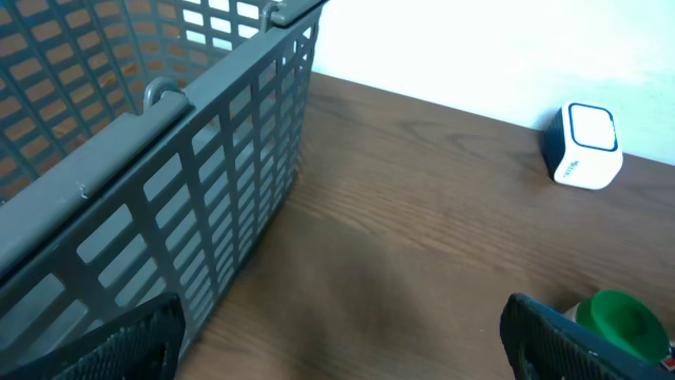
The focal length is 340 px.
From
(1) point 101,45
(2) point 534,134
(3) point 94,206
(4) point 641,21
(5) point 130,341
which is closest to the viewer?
(5) point 130,341

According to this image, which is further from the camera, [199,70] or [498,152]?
[498,152]

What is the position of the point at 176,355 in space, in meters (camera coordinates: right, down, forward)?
(-0.048, 0.048, 0.099)

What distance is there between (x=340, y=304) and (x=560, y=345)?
31.9 cm

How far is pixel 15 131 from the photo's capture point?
0.336 meters

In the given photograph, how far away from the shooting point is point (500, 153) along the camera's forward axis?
0.574 metres

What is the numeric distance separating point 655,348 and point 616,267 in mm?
186

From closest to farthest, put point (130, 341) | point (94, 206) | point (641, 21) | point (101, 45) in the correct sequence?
point (130, 341) < point (94, 206) < point (101, 45) < point (641, 21)

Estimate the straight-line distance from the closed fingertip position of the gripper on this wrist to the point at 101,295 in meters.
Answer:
0.113

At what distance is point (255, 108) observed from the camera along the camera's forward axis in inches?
9.17

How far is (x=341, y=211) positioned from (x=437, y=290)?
15.4 centimetres

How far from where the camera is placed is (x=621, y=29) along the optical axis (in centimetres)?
49.6

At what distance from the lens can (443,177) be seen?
521 mm

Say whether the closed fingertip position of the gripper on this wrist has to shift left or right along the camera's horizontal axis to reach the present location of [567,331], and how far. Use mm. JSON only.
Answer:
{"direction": "right", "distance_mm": 48}

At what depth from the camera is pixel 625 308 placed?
12.35 inches

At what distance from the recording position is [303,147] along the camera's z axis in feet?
1.750

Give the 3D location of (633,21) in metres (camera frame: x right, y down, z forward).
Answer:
(0.420, -0.242, 0.486)

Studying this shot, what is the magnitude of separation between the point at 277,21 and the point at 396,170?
347 millimetres

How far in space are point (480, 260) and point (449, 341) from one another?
11.7 cm

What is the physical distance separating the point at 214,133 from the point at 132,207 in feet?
0.231

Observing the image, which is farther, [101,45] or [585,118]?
[585,118]

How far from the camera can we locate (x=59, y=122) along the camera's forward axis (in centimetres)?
36.8

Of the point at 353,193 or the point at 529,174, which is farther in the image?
the point at 529,174

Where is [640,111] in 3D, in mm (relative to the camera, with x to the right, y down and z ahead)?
(498, -131, 562)

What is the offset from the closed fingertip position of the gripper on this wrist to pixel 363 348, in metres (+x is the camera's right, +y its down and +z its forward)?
(0.024, 0.126, 0.250)

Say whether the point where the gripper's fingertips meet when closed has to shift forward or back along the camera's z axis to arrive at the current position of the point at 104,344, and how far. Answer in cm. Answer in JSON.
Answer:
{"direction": "back", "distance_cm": 2.6}

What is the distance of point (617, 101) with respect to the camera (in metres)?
0.562
